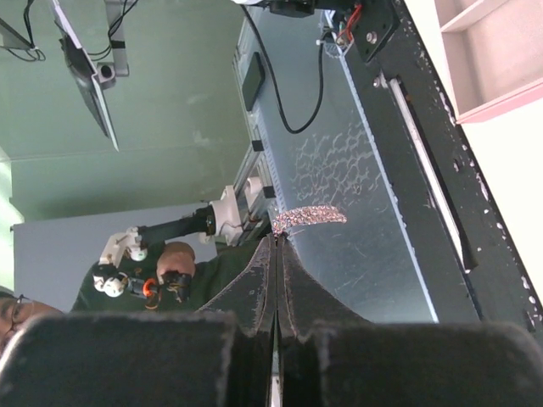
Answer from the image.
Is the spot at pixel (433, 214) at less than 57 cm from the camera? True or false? True
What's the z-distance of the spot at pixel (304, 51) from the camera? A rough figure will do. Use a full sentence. From where the picture was taken, the spot at pixel (304, 51) is about 63 cm away.
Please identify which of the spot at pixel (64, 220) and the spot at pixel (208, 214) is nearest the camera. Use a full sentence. The nearer to the camera, of the spot at pixel (64, 220) and the spot at pixel (208, 214), is the spot at pixel (208, 214).
